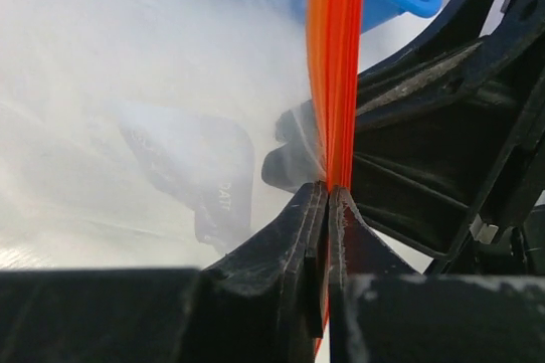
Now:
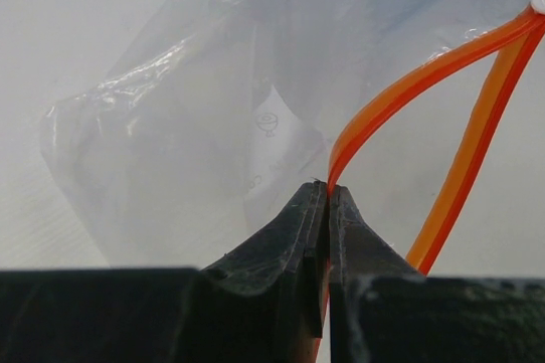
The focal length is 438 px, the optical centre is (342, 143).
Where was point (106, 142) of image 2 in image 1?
out of view
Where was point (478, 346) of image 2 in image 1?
on the gripper
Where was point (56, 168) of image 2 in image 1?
out of view
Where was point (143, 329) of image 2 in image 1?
on the gripper
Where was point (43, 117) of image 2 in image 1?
out of view
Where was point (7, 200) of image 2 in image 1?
out of view
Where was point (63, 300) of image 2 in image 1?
on the gripper
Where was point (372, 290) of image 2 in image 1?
on the gripper
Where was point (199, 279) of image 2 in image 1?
on the gripper
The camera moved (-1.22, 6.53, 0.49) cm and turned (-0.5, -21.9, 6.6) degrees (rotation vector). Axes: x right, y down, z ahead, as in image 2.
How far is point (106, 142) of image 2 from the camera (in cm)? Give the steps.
Match in image 1: out of view, so can't triangulate
Depth ≈ 32.5 cm
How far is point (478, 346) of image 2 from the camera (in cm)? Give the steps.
Match in image 1: it moves with the camera, so can't triangulate
Depth ≈ 3.0 cm
